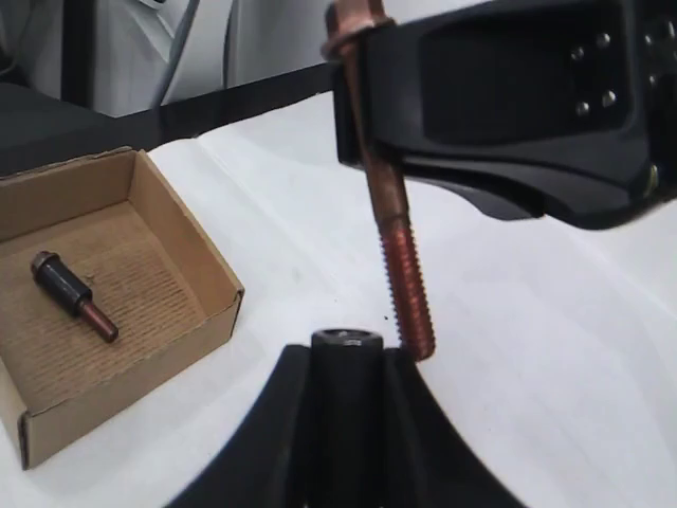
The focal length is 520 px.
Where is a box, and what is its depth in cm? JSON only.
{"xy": [104, 211], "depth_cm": 42.4}
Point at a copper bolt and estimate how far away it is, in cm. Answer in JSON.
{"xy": [351, 18], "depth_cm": 12.7}
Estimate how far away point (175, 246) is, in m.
0.402
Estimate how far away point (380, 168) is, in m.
0.132
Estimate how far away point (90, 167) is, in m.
0.398
